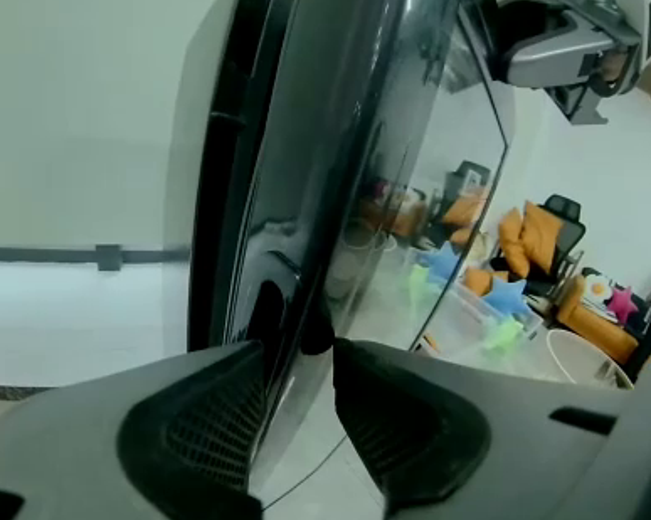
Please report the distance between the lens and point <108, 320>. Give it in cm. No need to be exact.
60 centimetres.
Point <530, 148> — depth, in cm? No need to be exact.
171 centimetres.
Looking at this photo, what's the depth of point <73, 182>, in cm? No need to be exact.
48 centimetres.
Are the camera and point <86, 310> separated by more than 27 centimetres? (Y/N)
Y.
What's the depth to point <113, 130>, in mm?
472 millimetres.
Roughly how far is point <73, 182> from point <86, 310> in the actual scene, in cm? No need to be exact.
38 centimetres.
